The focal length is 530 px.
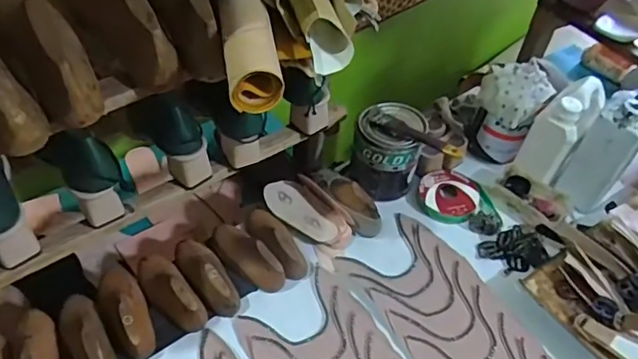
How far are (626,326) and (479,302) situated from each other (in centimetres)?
18.5

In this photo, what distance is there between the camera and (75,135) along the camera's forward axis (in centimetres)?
61.7

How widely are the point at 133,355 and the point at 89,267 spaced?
11.49 inches

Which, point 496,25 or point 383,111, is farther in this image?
point 496,25

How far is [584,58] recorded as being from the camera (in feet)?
4.715

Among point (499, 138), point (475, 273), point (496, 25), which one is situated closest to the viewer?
point (475, 273)

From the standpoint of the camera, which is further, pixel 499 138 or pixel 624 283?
pixel 499 138

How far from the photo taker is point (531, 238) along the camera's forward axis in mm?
812

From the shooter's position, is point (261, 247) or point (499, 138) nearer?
point (261, 247)

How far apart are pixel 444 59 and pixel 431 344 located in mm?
1153

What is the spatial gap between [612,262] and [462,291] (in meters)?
0.208

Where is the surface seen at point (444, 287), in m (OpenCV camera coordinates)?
(0.184, 0.158, 0.778)

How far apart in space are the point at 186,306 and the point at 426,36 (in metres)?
1.194

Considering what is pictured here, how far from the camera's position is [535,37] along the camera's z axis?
126.6 cm

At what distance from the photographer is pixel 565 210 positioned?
86.8 centimetres

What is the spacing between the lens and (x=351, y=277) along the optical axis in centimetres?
77.8

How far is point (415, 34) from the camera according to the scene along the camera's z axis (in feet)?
5.168

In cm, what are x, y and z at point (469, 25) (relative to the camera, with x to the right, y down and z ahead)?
(46.2, -47.2, 164.3)

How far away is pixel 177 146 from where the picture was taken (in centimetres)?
69.1

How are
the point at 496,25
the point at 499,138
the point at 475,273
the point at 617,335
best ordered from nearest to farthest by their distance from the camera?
the point at 617,335
the point at 475,273
the point at 499,138
the point at 496,25

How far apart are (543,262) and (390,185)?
26.2 centimetres

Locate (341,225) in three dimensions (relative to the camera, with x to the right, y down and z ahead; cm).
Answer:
(3.4, 7.1, 81.9)
